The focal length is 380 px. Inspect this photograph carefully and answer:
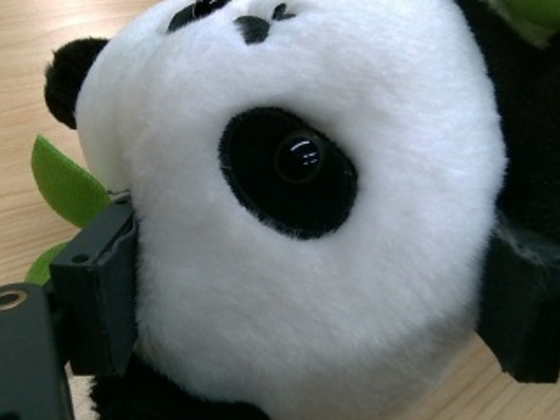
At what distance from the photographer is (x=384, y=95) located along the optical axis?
0.075 m

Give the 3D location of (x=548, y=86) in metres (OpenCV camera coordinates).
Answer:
(0.057, -0.026, 0.083)

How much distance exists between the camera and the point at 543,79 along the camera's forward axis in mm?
84

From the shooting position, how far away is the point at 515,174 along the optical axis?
80 millimetres

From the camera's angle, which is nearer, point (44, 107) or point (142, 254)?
point (142, 254)

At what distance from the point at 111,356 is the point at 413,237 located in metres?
0.061

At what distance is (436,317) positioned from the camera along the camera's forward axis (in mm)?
74

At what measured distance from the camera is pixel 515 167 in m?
0.084

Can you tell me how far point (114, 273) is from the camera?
0.220ft

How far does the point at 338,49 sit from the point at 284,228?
0.036m

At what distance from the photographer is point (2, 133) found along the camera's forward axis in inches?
6.77

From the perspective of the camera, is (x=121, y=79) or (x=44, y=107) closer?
(x=121, y=79)

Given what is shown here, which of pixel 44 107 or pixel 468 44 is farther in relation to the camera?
pixel 44 107

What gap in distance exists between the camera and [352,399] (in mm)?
80

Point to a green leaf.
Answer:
[67, 184]

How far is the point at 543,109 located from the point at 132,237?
0.294ft

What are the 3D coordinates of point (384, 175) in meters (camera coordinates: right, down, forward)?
(0.021, -0.007, 0.077)
